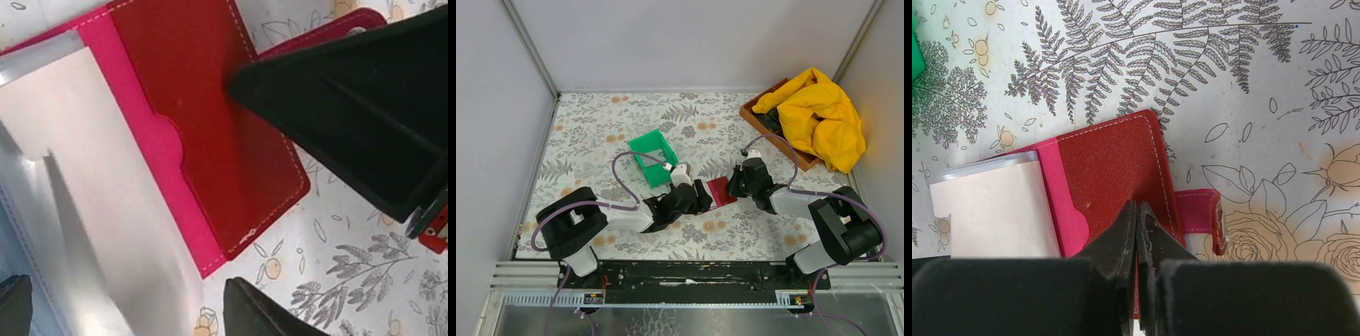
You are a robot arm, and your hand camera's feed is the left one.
depth of the spot at pixel column 317, row 215 relative to the dark red wallet at column 202, row 106, how much more
[inches] Format: JSON
Answer: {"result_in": 1.9}
depth of the spot at pixel column 147, row 19 relative to the spot at pixel column 103, row 219, how much more
[inches] Format: JSON
Answer: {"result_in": 1.8}
depth of the spot at pixel column 197, row 136 relative to the spot at pixel column 447, row 198, how much more
[inches] Format: JSON
Answer: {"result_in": 1.6}
Less than 4 inches from the camera: is that where the spot at pixel column 162, row 141 is? Format: JSON
Answer: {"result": false}
Estimate, in the real 3D scene, the distance from the dark red wallet at column 202, row 106 to the spot at pixel column 162, row 141. [inches] Format: JSON
Answer: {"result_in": 0.9}
